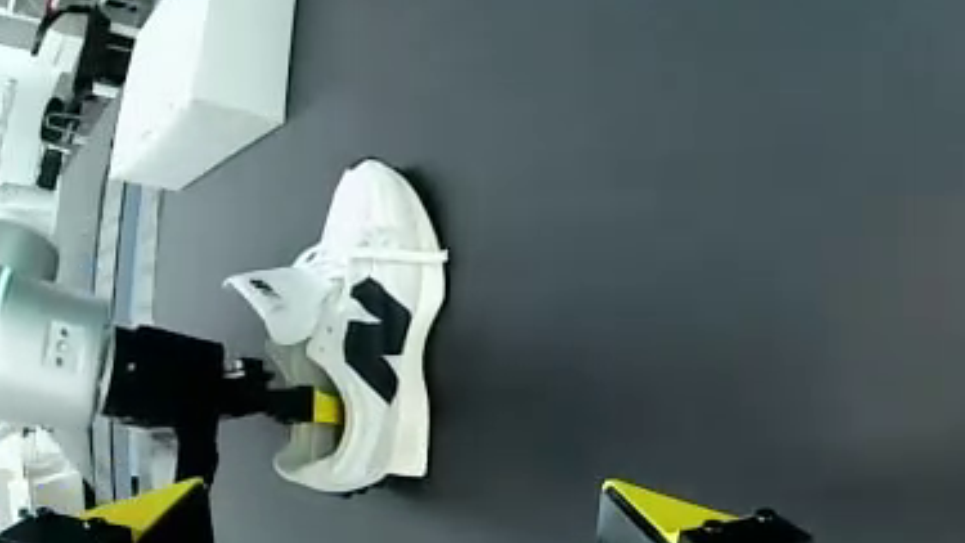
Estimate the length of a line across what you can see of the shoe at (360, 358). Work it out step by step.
Real span: about 22.6 cm
Edge pixels: (324, 222), (391, 471)
Span in the image = sqrt((391 - 324)^2 + (471 - 222)^2) = 258 px
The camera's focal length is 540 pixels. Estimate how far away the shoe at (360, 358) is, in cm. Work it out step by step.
Distance from the camera = focal length * real span / span in the image = 540 * 22.6 / 258 = 47.3 cm
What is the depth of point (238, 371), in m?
0.35
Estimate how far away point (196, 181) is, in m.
0.88
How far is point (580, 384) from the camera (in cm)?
36.6
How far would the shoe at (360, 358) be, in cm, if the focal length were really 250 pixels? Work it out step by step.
Distance from the camera = focal length * real span / span in the image = 250 * 22.6 / 258 = 21.9 cm
